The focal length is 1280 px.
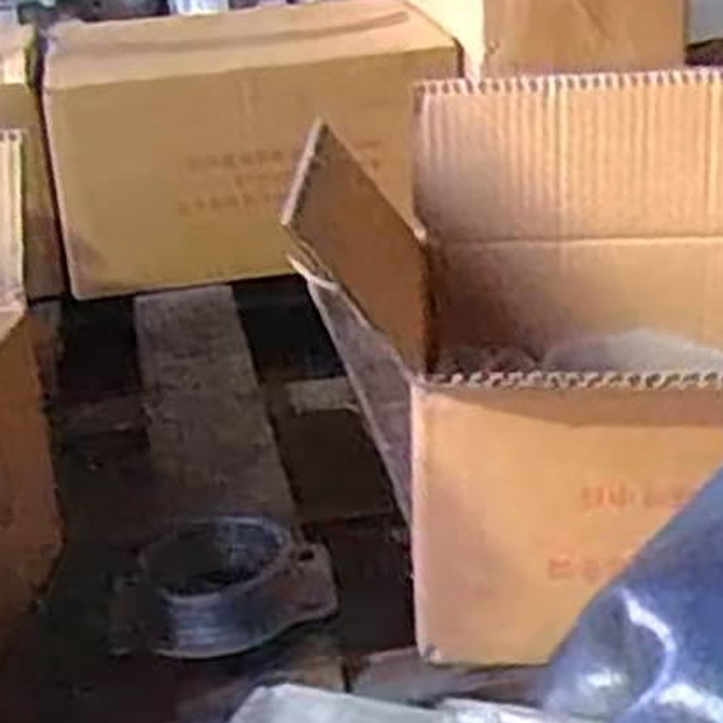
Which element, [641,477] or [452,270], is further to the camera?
[452,270]

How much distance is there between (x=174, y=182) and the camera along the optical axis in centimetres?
115.0

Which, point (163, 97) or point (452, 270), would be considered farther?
point (163, 97)

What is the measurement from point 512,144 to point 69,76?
0.493 meters

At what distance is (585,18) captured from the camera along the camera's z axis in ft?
3.796

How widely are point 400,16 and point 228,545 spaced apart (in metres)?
0.702

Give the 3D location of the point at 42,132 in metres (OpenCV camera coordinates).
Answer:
(-0.280, -0.201, 1.114)

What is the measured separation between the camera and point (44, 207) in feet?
3.780

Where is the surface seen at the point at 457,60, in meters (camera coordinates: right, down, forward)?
(0.089, -0.277, 1.164)

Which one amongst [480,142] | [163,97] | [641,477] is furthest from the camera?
[163,97]

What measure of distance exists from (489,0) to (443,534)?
24.06 inches

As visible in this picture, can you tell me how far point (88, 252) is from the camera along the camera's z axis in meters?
1.164

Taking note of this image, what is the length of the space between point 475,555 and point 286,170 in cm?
57.9

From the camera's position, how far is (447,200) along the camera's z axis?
2.601 ft

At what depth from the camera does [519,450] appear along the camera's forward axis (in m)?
0.626

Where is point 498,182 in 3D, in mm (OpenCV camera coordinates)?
(85, -111, 791)

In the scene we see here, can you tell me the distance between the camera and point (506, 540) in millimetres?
663

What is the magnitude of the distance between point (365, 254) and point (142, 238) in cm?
43.6

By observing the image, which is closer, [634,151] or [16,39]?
[634,151]

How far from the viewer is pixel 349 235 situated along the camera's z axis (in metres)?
0.778

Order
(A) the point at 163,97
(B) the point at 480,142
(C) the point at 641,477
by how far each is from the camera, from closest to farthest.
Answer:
(C) the point at 641,477, (B) the point at 480,142, (A) the point at 163,97

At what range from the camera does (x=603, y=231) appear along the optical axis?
0.804 metres

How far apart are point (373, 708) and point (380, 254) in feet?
1.890
